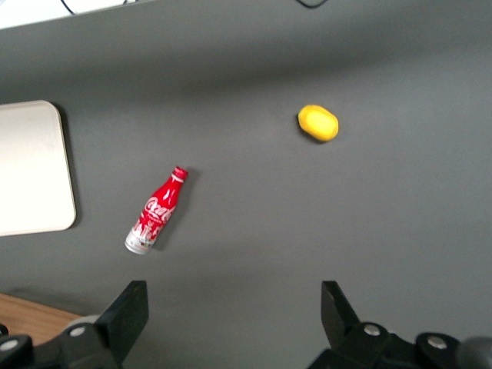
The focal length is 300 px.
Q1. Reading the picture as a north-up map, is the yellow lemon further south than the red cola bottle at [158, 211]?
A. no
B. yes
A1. A. no

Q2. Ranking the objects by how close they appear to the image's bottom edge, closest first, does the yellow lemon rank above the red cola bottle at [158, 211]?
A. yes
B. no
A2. B. no

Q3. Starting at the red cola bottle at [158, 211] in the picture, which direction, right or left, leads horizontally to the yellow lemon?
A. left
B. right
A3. B. right

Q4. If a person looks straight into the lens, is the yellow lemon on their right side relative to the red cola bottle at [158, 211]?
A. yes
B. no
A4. B. no

